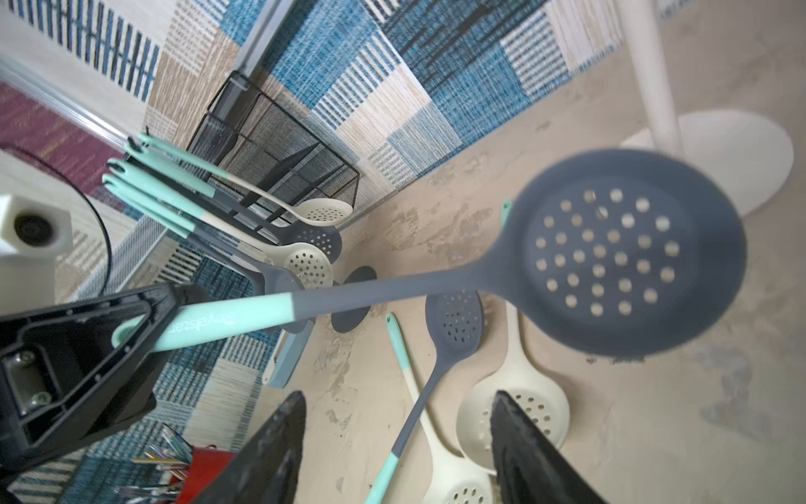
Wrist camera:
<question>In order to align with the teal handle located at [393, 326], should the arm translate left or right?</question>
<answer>Left</answer>
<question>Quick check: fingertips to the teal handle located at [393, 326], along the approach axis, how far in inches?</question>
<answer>11.6 in</answer>
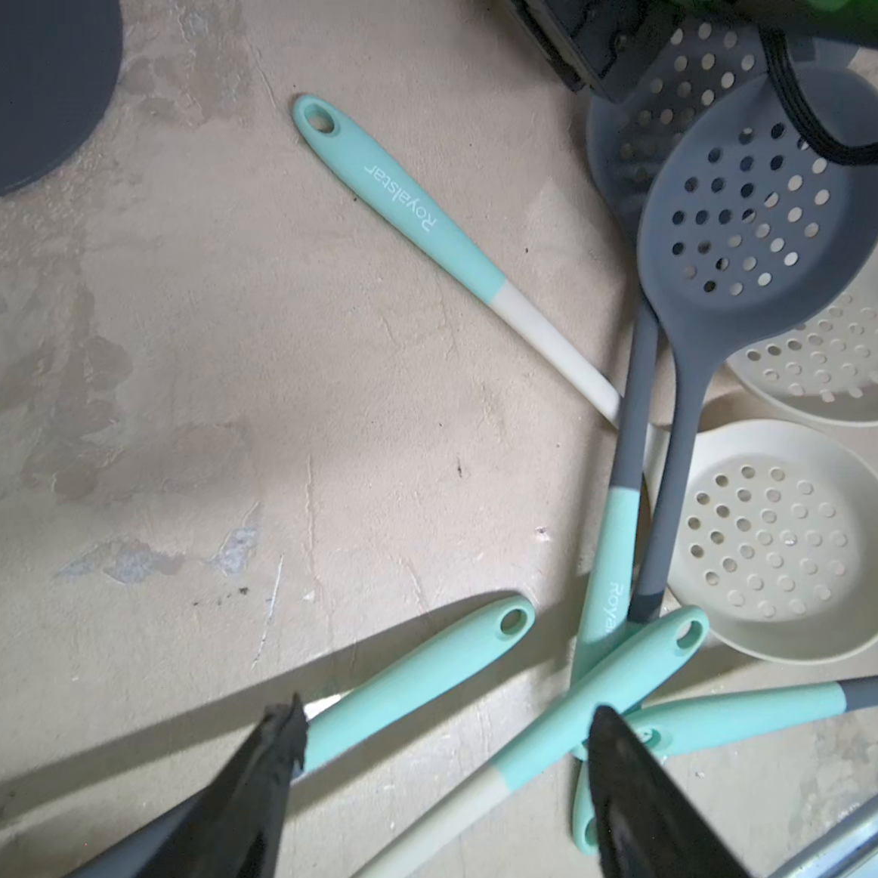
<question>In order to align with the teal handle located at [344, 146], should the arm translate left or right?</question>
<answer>Left</answer>
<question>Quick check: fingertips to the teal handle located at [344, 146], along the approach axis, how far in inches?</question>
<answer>6.8 in</answer>
